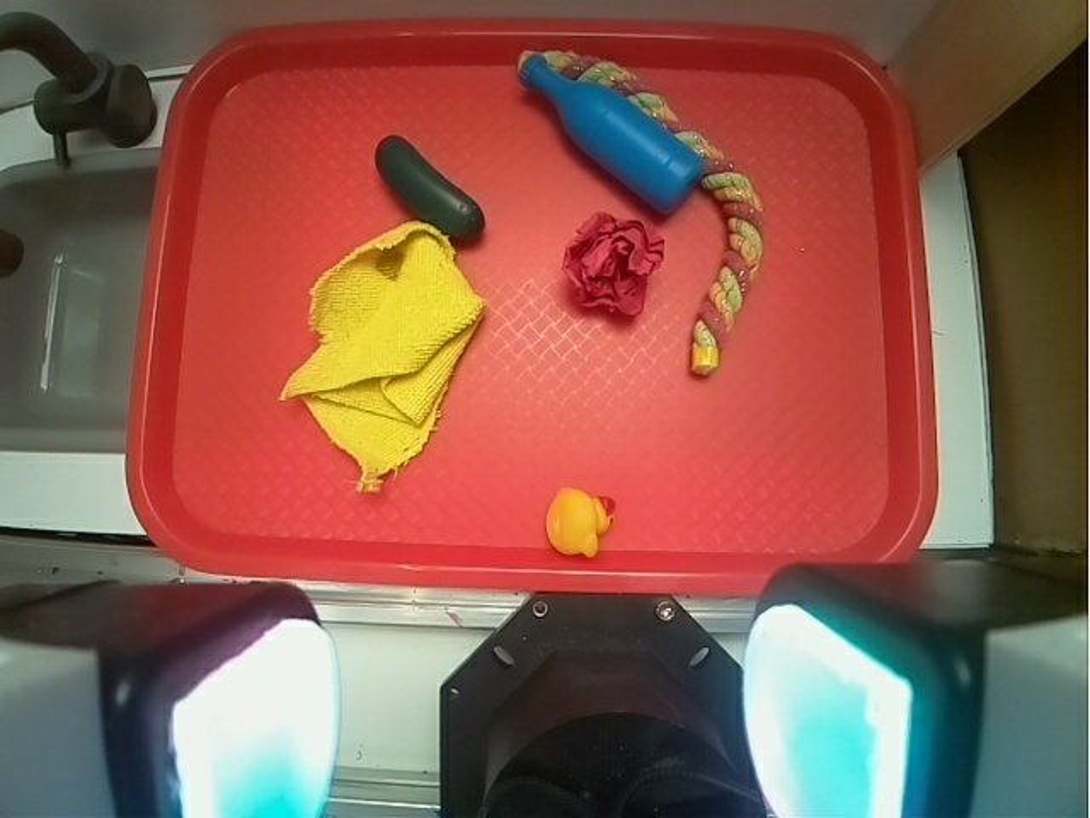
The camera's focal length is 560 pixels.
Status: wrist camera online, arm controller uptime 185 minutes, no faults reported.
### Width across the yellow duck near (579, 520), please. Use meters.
0.029 m

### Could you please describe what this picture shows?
A red tray beside a sink holds a yellow cloth, a dark green cucumber-like object, a blue bottle, a multicoloured twisted rope, a crumpled red ball and a small yellow duck, with parts of a gripper in the foreground.

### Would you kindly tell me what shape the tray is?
Rectangular with rounded corners

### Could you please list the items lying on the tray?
Cloth, cucumber-like object, bottle, rope, crumpled ball, duck

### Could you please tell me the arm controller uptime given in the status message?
185 minutes

